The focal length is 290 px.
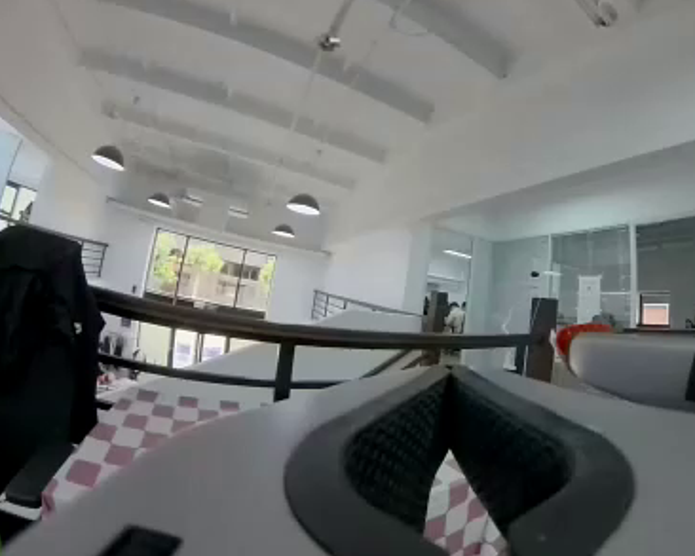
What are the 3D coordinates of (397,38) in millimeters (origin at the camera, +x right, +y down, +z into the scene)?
(347, -2463, 2355)

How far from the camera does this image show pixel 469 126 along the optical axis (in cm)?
268.6

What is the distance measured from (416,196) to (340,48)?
204.8 centimetres

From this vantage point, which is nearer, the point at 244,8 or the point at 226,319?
the point at 226,319

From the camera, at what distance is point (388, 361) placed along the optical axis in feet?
9.26

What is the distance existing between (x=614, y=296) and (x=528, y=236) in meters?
1.64

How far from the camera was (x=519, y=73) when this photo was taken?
1.96m

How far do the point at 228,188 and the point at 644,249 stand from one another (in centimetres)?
776.4

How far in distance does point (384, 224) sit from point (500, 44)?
2914 millimetres

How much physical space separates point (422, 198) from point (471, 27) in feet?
6.70

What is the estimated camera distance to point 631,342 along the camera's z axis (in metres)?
0.08

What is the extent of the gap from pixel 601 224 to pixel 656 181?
1102 mm

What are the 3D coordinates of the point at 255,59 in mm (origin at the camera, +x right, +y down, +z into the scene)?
(-1364, -2653, 3156)

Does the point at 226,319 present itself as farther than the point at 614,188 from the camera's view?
No

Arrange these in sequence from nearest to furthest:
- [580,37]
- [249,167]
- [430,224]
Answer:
[580,37] < [430,224] < [249,167]

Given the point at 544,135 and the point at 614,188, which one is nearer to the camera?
the point at 544,135

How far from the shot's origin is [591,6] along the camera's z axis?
93.1cm

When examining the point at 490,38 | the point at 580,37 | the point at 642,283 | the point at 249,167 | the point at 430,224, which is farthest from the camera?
the point at 249,167

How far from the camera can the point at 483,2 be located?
153.0 cm

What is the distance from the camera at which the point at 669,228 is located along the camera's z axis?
1.89 m

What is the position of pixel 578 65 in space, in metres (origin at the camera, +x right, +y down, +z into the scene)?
(1.711, -1.696, 1.364)

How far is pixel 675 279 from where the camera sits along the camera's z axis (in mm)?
1907

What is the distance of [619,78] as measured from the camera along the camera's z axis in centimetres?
104.1
